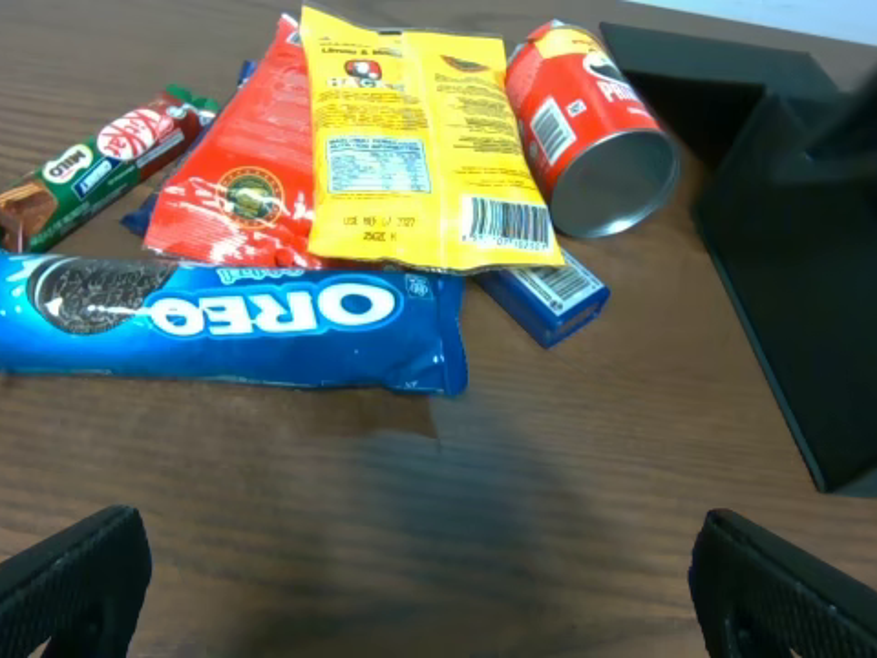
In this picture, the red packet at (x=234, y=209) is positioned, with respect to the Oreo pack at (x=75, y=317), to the right.
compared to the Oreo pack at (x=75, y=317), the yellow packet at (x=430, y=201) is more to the right in this shot.
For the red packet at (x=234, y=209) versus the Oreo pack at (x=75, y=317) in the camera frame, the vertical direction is up.
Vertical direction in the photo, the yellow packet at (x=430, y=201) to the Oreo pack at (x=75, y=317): down.
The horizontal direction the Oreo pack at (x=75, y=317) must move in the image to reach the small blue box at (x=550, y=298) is right.
